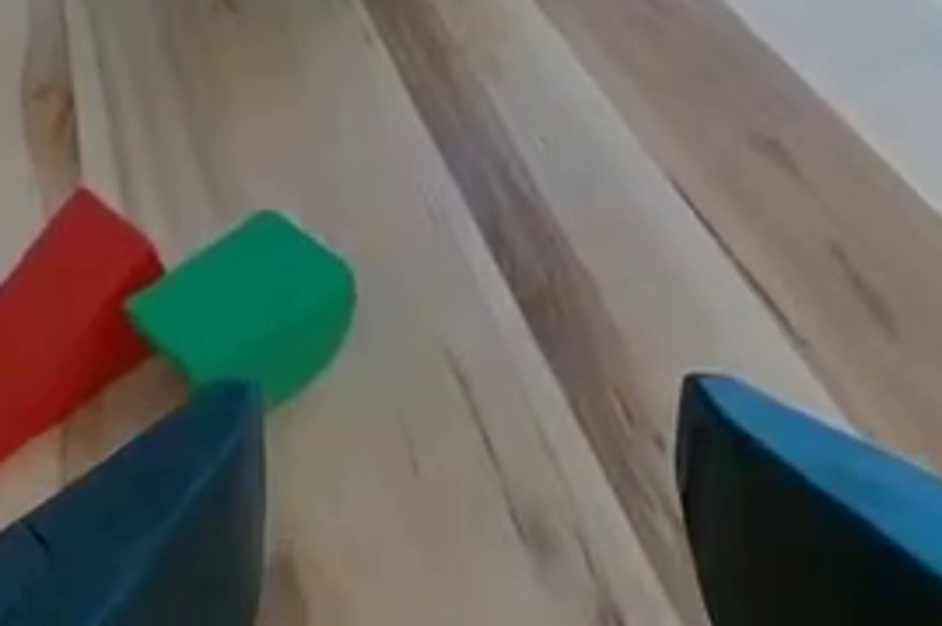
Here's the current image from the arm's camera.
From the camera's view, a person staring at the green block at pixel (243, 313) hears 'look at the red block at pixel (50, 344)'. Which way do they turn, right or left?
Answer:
left
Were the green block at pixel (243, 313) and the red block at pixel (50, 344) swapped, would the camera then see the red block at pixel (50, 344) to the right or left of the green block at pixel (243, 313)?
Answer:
right
